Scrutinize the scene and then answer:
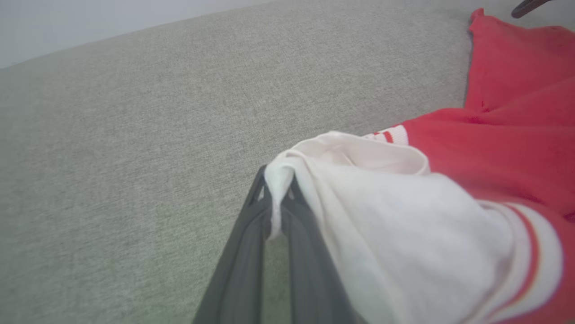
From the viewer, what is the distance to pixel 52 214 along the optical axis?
0.132 meters

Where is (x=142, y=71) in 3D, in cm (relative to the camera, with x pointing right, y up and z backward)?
(-14.8, 8.5, -22.0)

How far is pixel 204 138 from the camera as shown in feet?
0.529

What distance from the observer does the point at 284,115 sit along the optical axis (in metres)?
0.172

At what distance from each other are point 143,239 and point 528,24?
18.07 inches

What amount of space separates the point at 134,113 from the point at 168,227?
0.363 feet

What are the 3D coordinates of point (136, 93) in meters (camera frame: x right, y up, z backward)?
(-0.138, 0.055, -0.196)

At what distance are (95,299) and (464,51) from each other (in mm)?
348

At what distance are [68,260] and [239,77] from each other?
175mm

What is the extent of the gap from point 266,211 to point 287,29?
243mm

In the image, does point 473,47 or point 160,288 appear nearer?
point 160,288

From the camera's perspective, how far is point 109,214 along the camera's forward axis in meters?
0.131

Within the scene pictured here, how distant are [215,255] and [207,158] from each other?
0.064 meters

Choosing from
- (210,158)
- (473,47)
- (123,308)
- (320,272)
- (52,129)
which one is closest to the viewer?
(320,272)

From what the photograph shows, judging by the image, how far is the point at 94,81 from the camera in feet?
0.709

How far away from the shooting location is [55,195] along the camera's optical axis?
13.9 cm

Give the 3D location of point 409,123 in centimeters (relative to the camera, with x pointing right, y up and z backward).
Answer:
(8.7, 2.2, -15.6)

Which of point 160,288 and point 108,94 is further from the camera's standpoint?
point 108,94

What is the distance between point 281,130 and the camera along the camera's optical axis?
164 millimetres

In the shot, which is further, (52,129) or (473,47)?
(473,47)

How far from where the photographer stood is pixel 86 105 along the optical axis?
0.193 meters

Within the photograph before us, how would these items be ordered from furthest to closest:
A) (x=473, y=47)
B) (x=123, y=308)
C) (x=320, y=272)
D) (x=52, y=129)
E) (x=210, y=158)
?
(x=473, y=47) > (x=52, y=129) > (x=210, y=158) > (x=123, y=308) > (x=320, y=272)

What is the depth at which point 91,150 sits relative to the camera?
159 mm
